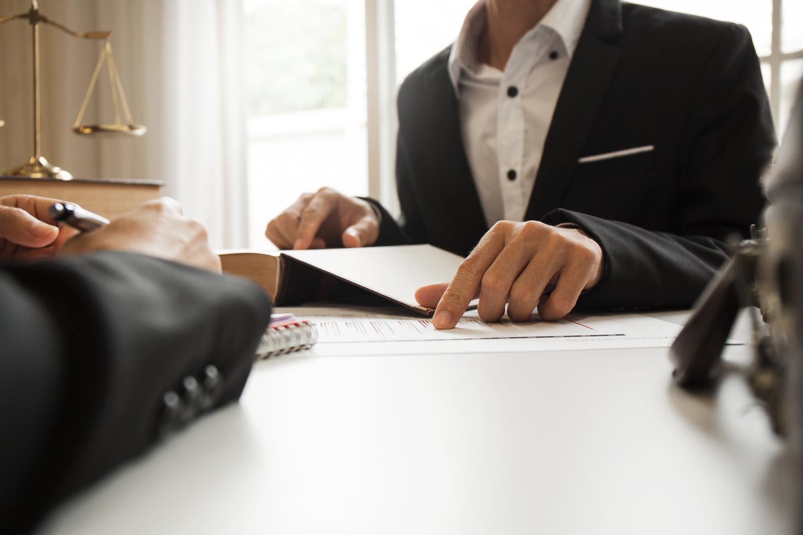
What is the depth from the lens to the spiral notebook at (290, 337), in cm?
46.4
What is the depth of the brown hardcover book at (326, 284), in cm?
73.7
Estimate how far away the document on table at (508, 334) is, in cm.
53.8
